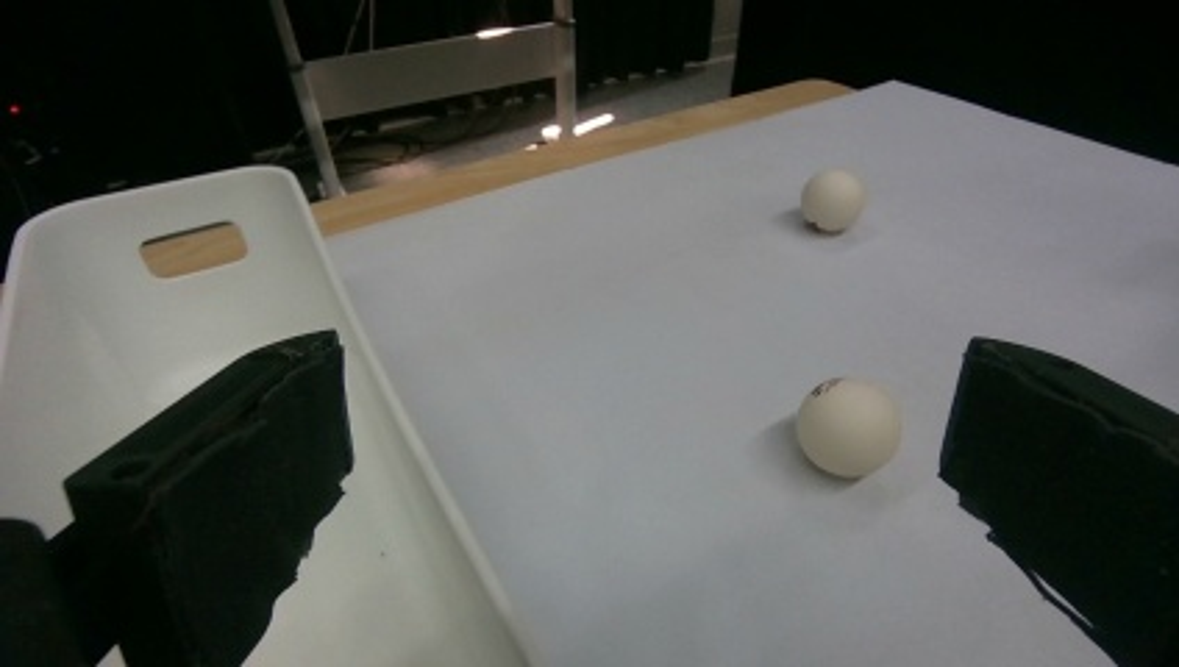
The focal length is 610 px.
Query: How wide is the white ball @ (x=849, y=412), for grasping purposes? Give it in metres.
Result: It measures about 0.038 metres.
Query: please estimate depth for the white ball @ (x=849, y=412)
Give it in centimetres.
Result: Its depth is about 23.4 centimetres.
